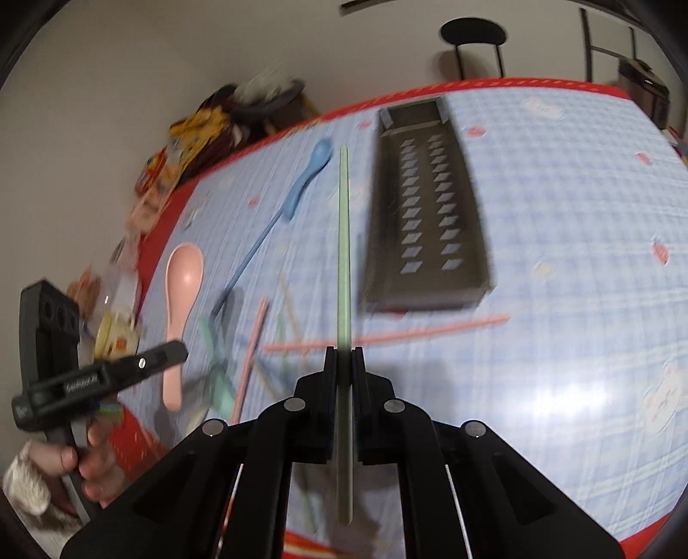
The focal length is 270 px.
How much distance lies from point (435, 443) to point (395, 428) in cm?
1.4

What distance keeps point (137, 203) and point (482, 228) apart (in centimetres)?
95.2

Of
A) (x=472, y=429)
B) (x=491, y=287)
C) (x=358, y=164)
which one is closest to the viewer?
(x=472, y=429)

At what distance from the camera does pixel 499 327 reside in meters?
0.17

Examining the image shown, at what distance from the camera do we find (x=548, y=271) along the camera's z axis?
171 millimetres

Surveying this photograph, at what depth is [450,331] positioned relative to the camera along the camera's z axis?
0.19 m

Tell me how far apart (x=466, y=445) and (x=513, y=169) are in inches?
11.00

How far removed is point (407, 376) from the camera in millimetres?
193

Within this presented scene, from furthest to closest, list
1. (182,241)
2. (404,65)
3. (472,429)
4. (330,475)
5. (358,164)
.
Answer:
1. (404,65)
2. (182,241)
3. (358,164)
4. (330,475)
5. (472,429)

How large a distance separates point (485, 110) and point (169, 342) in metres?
0.46

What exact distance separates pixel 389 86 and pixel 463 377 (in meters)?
1.22

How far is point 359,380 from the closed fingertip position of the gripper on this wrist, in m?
0.03

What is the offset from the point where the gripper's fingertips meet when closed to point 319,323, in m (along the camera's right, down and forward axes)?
(-0.023, -0.001, 0.121)

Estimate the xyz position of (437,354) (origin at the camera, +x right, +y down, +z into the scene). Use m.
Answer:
(0.073, 0.053, 0.190)

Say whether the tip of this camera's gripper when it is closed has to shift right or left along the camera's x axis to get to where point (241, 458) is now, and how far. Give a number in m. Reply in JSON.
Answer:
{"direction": "left", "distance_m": 0.033}

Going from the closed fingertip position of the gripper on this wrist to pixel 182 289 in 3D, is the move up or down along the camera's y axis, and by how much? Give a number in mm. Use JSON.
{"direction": "up", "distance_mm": 34}

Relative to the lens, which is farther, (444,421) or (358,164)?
(358,164)

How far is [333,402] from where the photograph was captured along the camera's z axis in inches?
3.33

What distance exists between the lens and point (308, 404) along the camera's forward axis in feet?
0.27

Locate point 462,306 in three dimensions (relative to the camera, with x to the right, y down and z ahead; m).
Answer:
(0.095, 0.016, 0.195)

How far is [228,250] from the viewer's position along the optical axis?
380 mm

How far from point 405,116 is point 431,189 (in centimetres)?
14.1

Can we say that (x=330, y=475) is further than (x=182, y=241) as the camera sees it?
No

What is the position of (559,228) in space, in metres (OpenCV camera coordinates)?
(0.197, -0.052, 0.177)

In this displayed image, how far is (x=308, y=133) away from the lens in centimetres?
44.4

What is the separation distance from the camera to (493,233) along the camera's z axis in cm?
20.8

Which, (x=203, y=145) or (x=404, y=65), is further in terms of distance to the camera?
(x=404, y=65)
